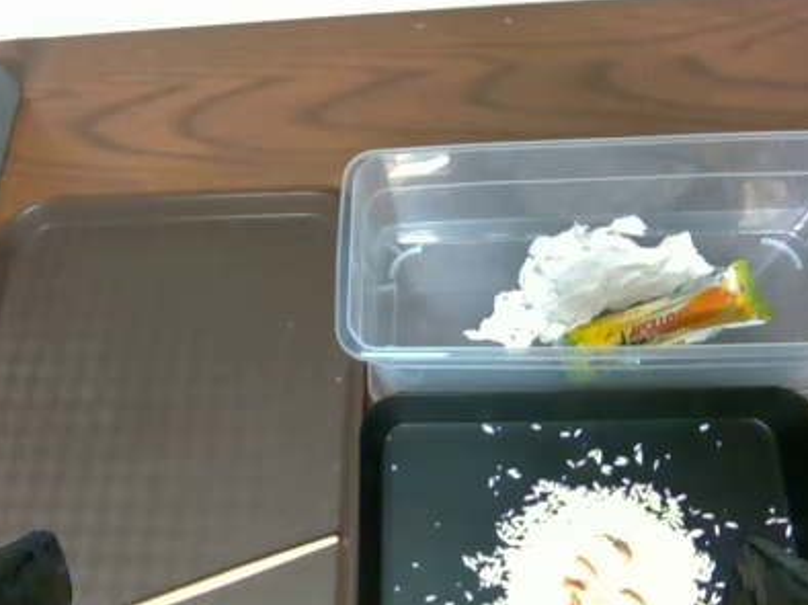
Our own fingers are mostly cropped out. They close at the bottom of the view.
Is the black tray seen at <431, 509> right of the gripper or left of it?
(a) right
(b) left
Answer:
(a)
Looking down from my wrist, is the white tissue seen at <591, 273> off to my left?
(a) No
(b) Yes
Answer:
(a)
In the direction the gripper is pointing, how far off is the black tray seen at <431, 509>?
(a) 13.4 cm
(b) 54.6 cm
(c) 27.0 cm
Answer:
(c)
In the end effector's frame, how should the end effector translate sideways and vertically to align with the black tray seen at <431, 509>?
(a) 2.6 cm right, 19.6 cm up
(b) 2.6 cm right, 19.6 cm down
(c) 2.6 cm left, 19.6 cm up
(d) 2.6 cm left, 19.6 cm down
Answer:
(b)
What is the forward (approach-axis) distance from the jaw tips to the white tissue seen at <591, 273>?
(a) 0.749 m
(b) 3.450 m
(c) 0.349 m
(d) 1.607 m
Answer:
(c)
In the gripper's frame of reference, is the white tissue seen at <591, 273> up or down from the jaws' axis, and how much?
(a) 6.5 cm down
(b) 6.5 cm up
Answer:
(a)
